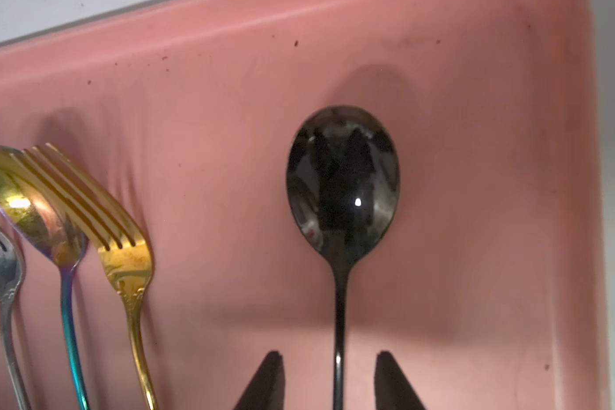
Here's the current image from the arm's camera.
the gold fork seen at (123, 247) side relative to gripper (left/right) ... Left
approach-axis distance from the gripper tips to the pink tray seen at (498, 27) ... 2.0 in
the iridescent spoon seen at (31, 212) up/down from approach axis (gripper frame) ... Up: 1.0 in
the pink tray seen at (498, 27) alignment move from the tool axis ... Right: 2.2 in, then up: 3.6 in
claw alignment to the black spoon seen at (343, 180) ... Right: 0.2 in, then up: 2.0 in
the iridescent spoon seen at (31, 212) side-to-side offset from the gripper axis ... Left: 5.1 in
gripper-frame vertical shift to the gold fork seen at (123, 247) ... Up: 0.5 in
